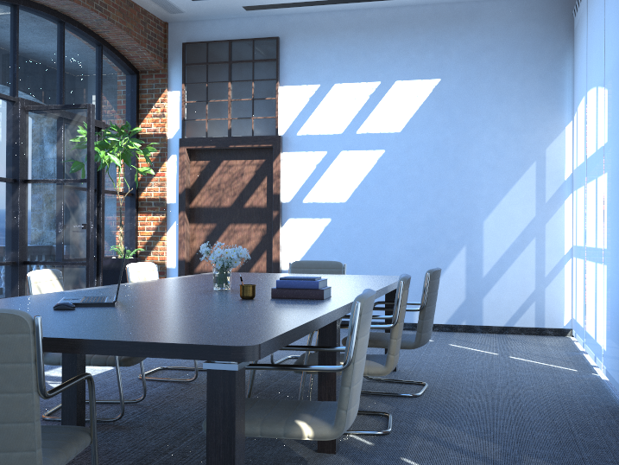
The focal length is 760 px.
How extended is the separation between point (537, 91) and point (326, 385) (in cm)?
621

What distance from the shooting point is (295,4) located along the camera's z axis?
1034 cm

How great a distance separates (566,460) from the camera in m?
4.01

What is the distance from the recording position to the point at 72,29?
876 cm

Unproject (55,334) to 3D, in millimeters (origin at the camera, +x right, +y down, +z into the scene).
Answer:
(-876, 350, 2614)

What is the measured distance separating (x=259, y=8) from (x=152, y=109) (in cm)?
202

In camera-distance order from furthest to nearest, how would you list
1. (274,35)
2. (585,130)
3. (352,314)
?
(274,35)
(585,130)
(352,314)

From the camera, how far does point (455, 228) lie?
934cm

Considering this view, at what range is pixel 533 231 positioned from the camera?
9.12 meters

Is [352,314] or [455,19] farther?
[455,19]

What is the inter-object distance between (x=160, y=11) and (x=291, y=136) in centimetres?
231

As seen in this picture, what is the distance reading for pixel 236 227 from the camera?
10047 mm

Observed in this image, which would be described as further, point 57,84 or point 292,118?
point 292,118

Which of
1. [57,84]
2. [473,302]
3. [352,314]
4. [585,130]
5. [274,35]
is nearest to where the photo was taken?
[352,314]

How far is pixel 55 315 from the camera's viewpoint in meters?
3.23

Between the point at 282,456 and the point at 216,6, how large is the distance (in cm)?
687

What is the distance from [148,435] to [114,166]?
596 centimetres

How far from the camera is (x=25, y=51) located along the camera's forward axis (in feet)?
25.9

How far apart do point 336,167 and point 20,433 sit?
7.54 meters

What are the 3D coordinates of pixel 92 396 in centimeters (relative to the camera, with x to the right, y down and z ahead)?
(-83, 62, 289)

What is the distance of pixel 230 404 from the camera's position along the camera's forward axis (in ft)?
8.09

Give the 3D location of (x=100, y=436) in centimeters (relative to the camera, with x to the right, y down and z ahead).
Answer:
(-120, 117, 435)

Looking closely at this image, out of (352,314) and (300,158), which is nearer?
(352,314)
